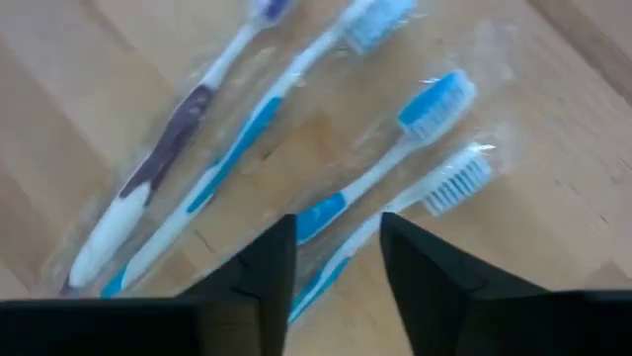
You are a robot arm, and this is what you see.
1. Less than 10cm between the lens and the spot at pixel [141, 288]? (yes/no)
No
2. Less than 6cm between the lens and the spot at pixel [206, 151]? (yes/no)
No
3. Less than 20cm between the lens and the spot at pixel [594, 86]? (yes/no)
Yes
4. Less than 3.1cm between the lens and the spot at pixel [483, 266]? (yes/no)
No
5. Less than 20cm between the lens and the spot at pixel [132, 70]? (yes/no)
Yes
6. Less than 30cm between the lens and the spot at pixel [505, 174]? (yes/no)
Yes
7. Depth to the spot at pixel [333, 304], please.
~13.4cm
